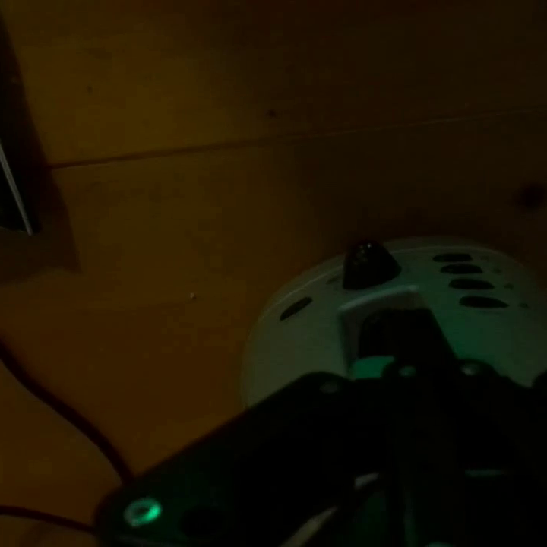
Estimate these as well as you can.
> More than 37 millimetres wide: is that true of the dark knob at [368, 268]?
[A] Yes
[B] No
B
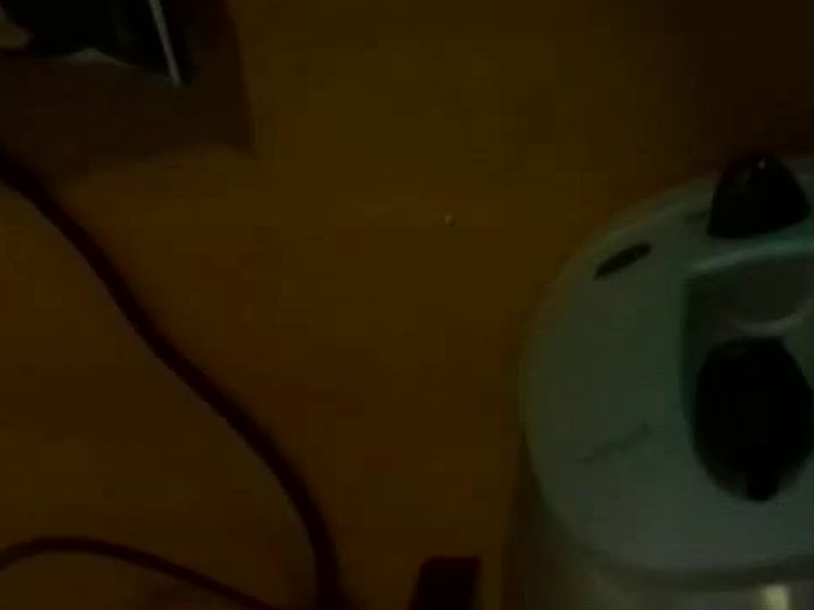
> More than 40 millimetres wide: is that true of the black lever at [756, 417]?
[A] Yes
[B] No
B
